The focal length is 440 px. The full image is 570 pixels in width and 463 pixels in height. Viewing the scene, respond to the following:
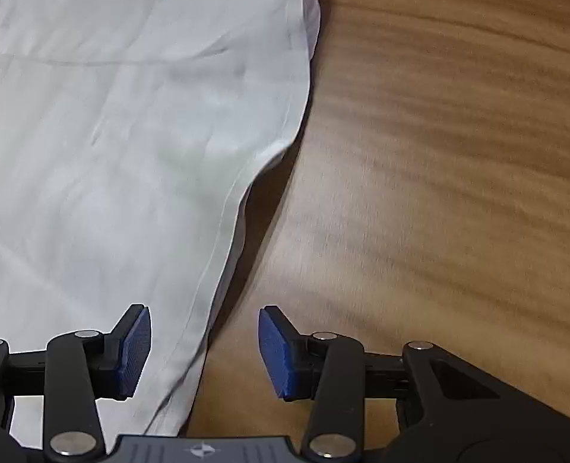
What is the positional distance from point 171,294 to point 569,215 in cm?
19.2

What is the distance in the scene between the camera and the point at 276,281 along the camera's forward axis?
0.639ft

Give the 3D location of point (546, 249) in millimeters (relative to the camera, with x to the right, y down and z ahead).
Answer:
(120, 9, 177)

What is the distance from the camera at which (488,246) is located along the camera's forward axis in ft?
0.601

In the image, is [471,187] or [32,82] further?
[32,82]

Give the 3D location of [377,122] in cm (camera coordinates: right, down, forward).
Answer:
(4.8, -5.4, 21.6)

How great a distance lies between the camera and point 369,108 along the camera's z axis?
8.67 inches

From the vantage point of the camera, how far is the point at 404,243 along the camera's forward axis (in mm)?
191

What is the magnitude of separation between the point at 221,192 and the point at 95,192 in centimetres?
7.5

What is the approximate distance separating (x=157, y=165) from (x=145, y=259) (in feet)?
0.172

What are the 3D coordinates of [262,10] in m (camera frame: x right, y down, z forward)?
(-0.010, -0.140, 0.259)

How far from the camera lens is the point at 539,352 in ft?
0.529

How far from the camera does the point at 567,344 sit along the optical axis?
0.523 ft

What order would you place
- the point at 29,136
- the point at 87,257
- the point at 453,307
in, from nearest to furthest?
the point at 453,307 < the point at 87,257 < the point at 29,136

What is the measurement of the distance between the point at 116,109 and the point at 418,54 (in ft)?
0.599

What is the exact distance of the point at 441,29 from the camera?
0.232 meters

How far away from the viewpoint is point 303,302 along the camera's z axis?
18.9 cm

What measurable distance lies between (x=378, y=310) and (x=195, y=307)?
0.260ft

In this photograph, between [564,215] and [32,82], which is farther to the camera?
[32,82]

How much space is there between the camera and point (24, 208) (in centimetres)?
23.4

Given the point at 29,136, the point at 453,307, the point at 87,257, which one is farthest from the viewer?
the point at 29,136

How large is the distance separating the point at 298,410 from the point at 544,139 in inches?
6.85

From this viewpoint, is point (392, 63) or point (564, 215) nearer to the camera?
point (564, 215)
